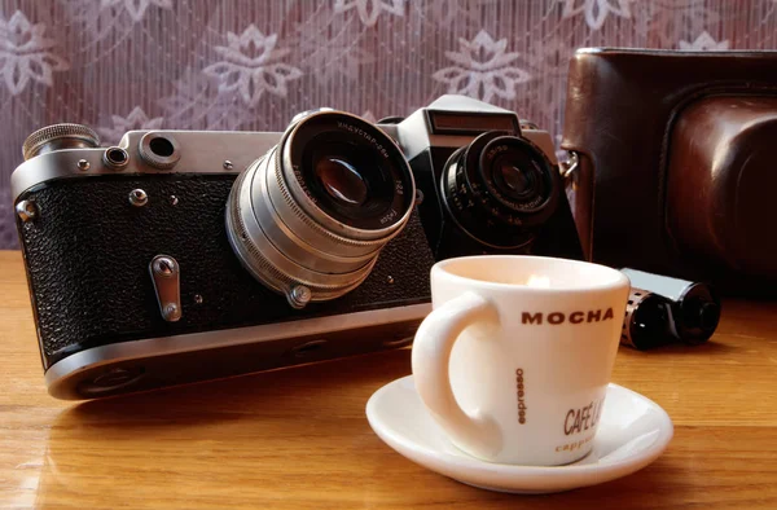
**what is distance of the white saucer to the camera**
375 millimetres.

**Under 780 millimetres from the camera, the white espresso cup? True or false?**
True.

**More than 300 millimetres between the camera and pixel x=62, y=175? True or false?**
True.

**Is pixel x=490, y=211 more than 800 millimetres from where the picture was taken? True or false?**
False.

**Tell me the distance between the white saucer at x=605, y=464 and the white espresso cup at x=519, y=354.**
42 millimetres.

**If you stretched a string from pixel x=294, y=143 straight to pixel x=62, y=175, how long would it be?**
89 millimetres.

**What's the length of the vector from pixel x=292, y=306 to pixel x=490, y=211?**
121 millimetres.

